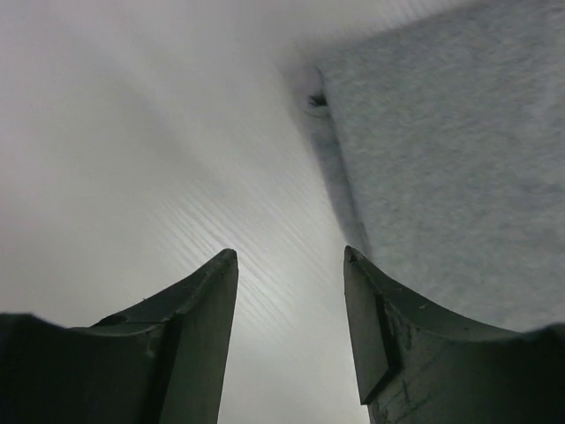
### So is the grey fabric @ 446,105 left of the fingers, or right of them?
Right

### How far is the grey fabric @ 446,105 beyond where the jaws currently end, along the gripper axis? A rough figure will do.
4 inches

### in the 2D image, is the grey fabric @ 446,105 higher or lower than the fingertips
Higher

